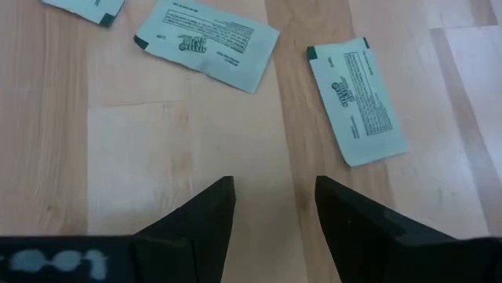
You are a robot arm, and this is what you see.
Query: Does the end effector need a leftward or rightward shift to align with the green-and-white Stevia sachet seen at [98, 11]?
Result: Left
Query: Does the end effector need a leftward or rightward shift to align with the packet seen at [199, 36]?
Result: Left
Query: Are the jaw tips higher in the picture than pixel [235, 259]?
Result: Yes
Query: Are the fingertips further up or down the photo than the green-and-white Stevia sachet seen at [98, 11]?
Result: Down
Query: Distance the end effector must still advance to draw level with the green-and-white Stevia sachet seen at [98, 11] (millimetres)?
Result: 38 mm
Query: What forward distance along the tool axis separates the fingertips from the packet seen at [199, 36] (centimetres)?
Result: 3.6 cm
